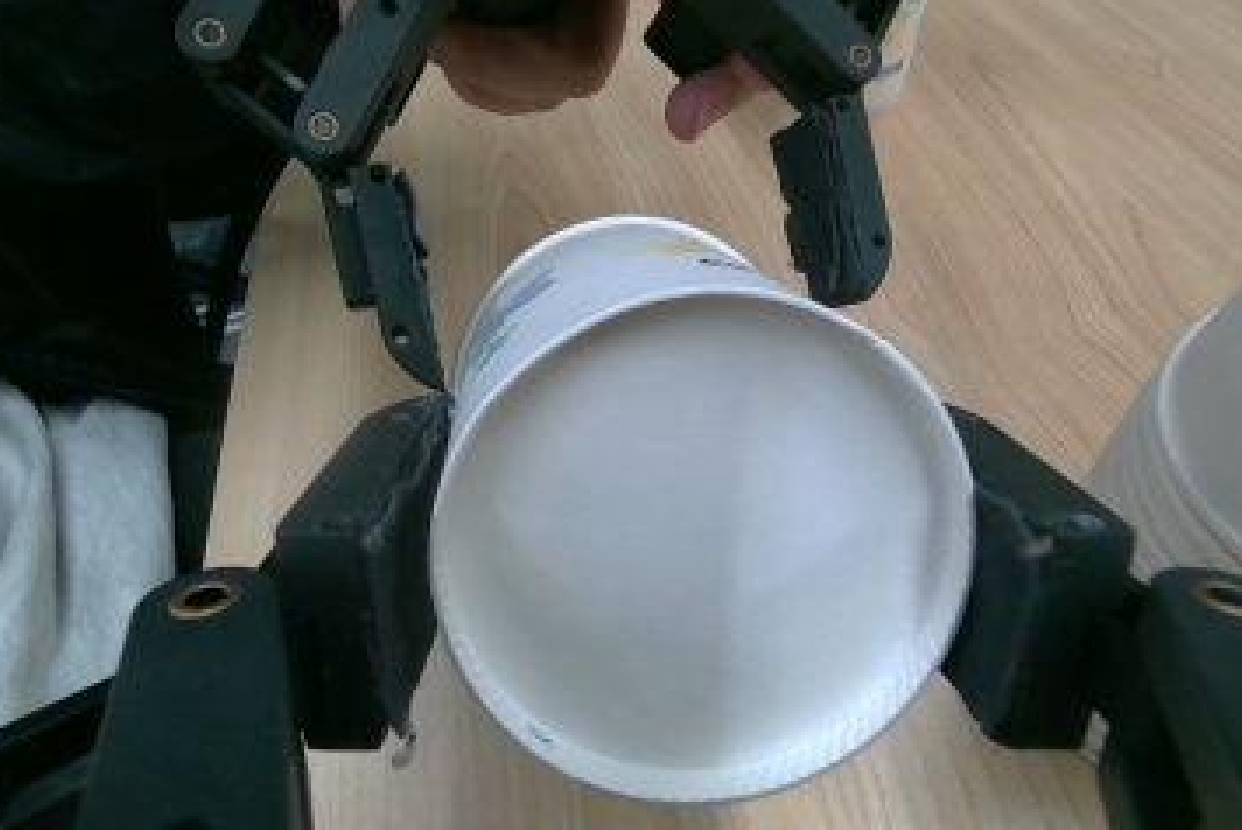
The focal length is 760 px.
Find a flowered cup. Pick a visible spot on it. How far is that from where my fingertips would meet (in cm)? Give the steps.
Where the fingertips would meet: at (664, 453), depth ≈ 11.2 cm
Flowered cup: at (704, 530), depth ≈ 7.7 cm
Ahead = object depth - fingertip depth = 7.7 - 11.2 = -3.5 cm
Right of the fingertips ≈ 0.1 cm
Down from the fingertips ≈ 0.6 cm
Distance = sqrt(ahead^2 + right^2 + down^2) = sqrt((-3.5)^2 + 0.1^2 + 0.6^2) = 3.6 cm
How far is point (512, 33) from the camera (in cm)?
17.7
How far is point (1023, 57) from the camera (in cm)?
34.5
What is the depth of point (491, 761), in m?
0.203
